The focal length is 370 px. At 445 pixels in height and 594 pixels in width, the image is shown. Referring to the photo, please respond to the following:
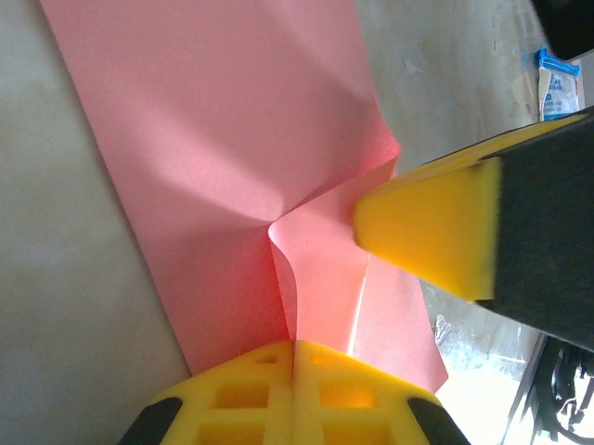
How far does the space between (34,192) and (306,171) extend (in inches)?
2.63

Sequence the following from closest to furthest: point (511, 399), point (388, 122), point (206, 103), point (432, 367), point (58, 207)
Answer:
point (58, 207) → point (206, 103) → point (388, 122) → point (432, 367) → point (511, 399)

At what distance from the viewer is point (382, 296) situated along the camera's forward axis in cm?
13.3

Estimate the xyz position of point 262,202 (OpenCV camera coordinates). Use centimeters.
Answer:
(-0.7, -0.6, 9.5)

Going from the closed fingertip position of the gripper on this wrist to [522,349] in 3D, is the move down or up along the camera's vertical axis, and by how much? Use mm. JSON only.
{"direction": "down", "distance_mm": 53}

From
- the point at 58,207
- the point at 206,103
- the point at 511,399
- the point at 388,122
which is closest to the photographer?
the point at 58,207

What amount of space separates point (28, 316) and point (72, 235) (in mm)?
15

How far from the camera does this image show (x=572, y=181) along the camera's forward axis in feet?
0.256

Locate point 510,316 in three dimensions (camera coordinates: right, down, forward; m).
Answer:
(0.051, 0.021, 0.084)

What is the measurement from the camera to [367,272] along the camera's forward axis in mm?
126

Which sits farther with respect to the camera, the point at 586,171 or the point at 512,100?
the point at 512,100

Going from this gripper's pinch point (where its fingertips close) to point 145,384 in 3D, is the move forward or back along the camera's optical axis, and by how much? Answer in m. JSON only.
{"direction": "back", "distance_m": 0.020}

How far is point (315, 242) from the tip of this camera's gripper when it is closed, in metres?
0.032

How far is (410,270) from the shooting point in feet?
0.312

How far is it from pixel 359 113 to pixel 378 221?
44mm

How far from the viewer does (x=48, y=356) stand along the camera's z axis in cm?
6.2

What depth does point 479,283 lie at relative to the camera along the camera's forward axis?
8.4cm

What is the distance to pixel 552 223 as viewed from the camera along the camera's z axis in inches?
3.12

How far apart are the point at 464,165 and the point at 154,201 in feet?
0.232

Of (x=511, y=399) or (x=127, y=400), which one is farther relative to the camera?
(x=511, y=399)

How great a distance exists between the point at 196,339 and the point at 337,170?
0.216 feet

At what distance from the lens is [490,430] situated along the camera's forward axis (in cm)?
21.0

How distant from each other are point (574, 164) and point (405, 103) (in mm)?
79

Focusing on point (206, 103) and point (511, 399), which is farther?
point (511, 399)

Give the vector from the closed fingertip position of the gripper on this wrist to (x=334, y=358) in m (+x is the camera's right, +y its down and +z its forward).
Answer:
(0.009, -0.005, -0.014)

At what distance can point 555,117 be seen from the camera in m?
0.311

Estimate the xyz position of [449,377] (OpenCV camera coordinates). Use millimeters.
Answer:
(76, 73, 173)
